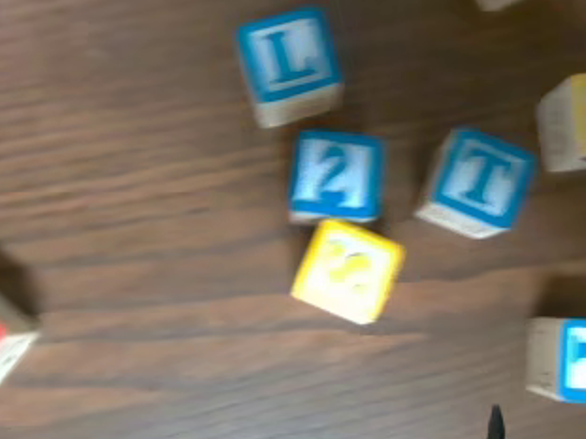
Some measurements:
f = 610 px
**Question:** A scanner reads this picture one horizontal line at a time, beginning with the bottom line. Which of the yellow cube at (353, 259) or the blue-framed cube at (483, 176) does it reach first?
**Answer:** the yellow cube

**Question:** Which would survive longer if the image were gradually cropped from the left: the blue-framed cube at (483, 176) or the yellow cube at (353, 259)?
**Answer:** the blue-framed cube

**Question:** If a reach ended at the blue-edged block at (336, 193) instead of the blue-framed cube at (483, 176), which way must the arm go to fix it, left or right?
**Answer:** right

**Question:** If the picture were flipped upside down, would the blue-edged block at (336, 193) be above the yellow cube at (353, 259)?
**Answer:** no

